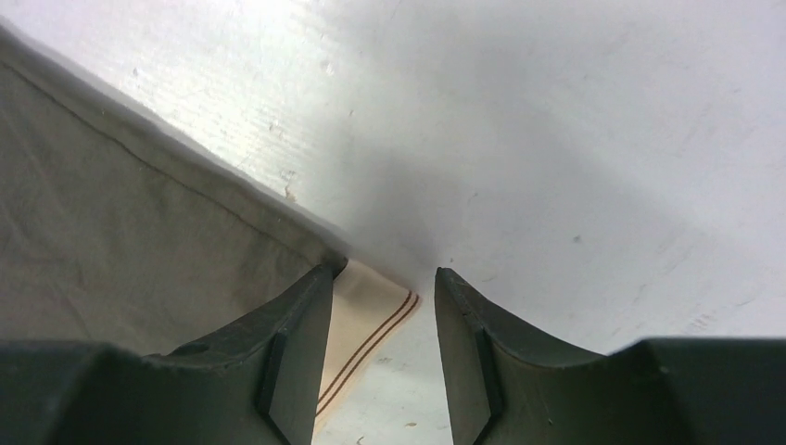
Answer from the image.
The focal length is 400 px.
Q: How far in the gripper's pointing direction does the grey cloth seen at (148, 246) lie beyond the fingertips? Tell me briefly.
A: Looks like 0.3 inches.
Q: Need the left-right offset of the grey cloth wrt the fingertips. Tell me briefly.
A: 3.4 inches to the left, approximately.
